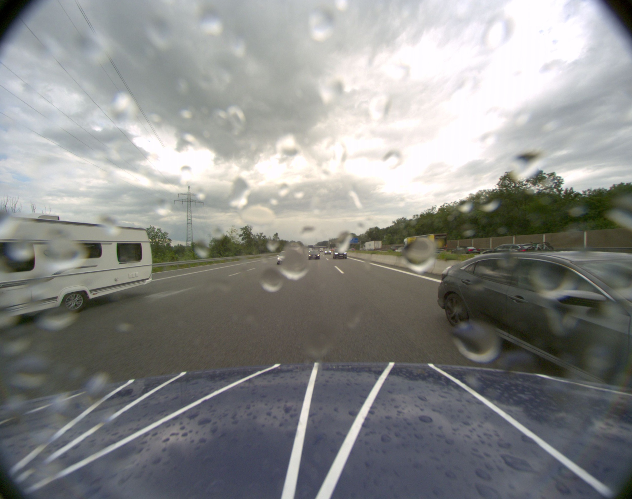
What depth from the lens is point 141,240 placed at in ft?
27.2

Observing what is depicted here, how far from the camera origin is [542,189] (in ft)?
135

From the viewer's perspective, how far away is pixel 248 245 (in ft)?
260

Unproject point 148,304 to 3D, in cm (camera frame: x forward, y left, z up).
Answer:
(742, 564, -175)

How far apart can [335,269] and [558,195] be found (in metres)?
42.6

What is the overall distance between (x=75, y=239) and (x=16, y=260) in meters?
1.26

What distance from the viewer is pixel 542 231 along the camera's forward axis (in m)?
36.4

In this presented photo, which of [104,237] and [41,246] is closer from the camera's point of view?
[41,246]

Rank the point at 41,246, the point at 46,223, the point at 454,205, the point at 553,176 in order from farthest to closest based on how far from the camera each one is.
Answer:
the point at 454,205 → the point at 553,176 → the point at 46,223 → the point at 41,246

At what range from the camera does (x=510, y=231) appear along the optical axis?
45.4 meters

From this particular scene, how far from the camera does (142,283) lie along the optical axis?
8323 millimetres

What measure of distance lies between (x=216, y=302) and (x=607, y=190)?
106m

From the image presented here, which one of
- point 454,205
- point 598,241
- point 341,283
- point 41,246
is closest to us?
point 41,246

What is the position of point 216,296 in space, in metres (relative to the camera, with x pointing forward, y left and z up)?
(8.42, 3.81, -1.67)

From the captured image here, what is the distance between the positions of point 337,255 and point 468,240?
34.0 metres

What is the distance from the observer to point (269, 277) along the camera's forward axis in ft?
44.1

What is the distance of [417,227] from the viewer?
2869 inches

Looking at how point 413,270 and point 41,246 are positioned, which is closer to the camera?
point 41,246

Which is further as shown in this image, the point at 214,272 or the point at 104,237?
the point at 214,272

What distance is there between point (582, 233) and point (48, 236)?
46636 millimetres

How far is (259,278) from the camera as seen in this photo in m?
13.3

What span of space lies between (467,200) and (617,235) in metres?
38.4

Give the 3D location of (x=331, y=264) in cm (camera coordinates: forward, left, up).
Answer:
(2227, -146, -131)
